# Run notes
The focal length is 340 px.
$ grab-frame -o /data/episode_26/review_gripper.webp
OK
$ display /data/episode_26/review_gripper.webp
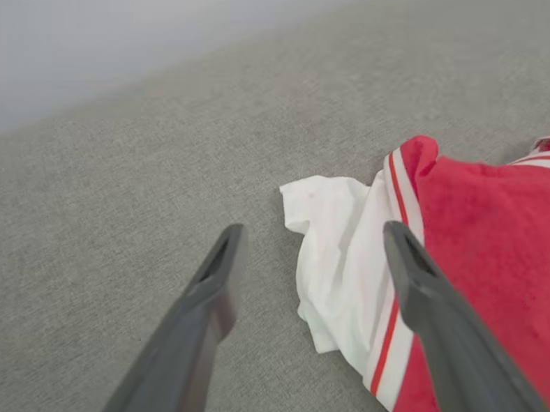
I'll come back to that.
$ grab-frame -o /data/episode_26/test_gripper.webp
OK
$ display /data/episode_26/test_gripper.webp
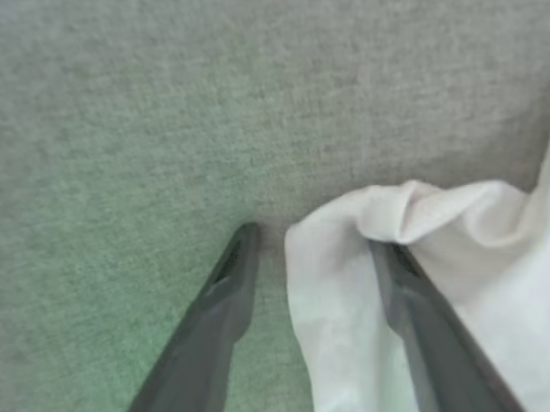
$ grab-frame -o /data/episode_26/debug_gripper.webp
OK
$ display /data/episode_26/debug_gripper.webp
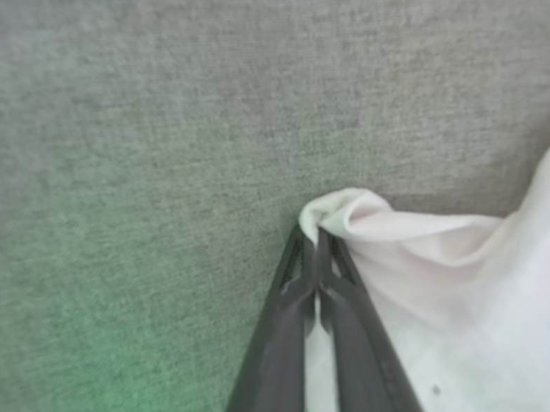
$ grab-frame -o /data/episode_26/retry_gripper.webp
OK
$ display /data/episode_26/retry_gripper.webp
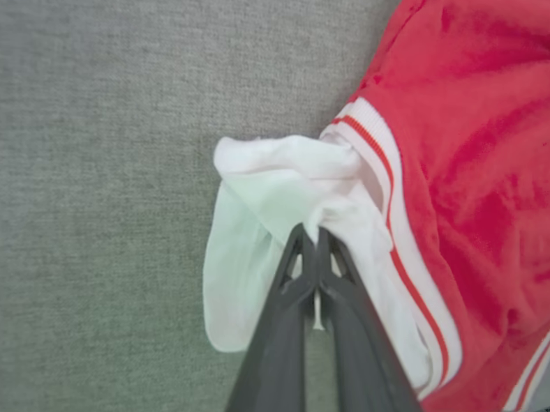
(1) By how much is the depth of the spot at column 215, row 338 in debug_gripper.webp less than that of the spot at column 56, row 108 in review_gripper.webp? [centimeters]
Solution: 31.6 centimetres
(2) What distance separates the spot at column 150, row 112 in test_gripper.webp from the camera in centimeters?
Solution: 8.5 centimetres
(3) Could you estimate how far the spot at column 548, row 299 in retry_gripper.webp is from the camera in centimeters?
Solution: 16.5 centimetres
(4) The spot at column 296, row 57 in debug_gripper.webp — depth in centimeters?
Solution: 7.6 centimetres
